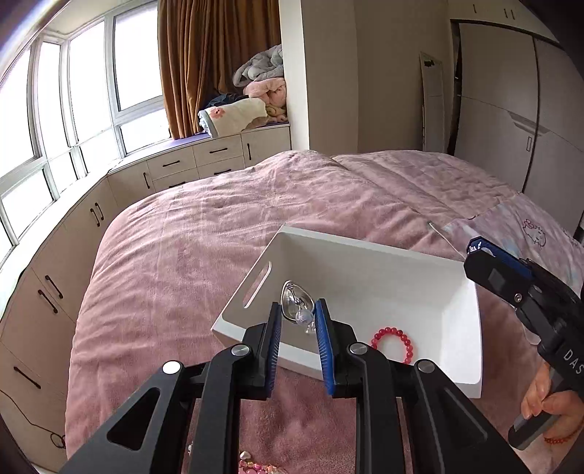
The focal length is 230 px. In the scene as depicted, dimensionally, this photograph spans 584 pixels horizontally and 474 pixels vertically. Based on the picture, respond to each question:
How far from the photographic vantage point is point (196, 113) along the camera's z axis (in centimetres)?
146.7

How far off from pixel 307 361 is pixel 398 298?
0.20m

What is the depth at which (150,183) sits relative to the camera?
4.384 feet

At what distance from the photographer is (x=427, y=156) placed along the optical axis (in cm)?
94.0

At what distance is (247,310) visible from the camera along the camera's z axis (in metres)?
0.28

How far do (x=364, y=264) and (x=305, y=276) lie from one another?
10.5 centimetres

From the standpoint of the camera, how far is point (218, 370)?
0.220 ft

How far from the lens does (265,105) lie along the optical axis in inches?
55.13

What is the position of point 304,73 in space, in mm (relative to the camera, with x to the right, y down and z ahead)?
(61, -1055, 1019)

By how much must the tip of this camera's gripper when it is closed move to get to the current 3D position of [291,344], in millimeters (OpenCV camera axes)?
(-4, 97, 167)

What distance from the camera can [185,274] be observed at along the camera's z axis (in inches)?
15.60

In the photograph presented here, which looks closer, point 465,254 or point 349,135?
point 465,254

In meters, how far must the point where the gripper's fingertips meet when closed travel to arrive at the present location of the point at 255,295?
0.17

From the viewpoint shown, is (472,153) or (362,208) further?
(472,153)

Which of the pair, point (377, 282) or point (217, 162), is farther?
point (217, 162)

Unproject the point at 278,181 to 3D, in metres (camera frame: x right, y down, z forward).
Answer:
(-0.045, -0.201, 0.619)

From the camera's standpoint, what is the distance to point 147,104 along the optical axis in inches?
53.98

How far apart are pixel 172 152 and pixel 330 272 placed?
1506 millimetres

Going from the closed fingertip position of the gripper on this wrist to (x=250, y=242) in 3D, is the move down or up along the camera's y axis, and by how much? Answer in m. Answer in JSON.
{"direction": "up", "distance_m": 0.053}

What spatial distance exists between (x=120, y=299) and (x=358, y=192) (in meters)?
0.57

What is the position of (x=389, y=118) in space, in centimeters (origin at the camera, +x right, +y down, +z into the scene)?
(76.6, -107.5, 146.0)

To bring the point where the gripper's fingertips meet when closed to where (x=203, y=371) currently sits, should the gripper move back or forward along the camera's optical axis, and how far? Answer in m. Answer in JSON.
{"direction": "back", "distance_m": 0.060}

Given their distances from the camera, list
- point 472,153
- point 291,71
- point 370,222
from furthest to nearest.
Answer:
point 472,153 → point 291,71 → point 370,222

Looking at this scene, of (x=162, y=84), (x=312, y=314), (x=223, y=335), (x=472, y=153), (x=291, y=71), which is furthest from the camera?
(x=472, y=153)

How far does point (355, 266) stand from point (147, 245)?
0.47 metres

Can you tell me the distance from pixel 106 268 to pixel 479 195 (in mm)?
1245

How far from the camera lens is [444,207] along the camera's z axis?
522 millimetres
